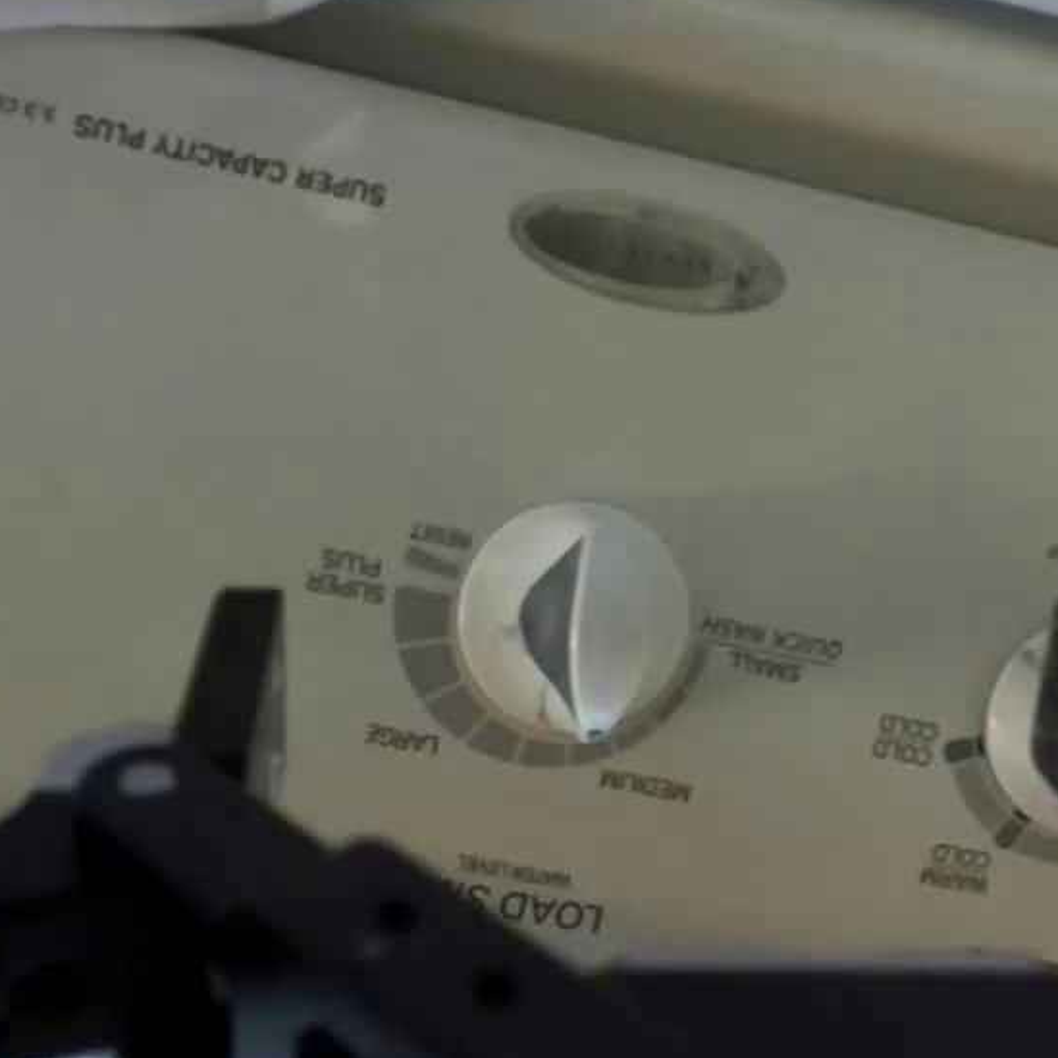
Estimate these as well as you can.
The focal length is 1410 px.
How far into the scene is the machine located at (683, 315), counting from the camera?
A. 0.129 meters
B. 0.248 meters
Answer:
B. 0.248 meters
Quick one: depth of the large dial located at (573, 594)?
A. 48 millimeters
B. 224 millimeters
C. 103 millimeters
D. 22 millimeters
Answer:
B. 224 millimeters
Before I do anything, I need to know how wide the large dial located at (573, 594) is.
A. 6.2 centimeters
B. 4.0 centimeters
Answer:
B. 4.0 centimeters
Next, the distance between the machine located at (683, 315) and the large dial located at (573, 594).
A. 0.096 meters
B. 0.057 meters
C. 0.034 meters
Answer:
B. 0.057 meters
